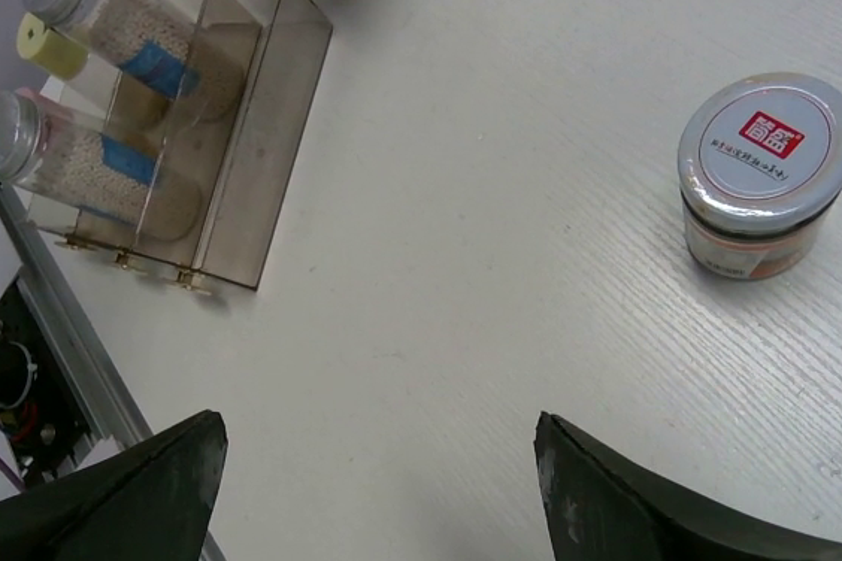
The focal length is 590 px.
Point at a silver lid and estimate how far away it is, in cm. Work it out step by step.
Position in the image: (768, 149)
Edges: (740, 83), (797, 224)
Apparent size = √((797 - 740)² + (224 - 83)²) = 152 px
Physical size ≈ 6.1 cm
Distance from the camera = focal length × physical size / apparent size = 590 × 6.1 / 152 = 23.7 cm
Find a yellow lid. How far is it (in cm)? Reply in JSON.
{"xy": [44, 46], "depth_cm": 45.1}
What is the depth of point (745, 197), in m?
0.226
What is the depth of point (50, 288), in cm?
59.5
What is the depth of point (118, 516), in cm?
9.6
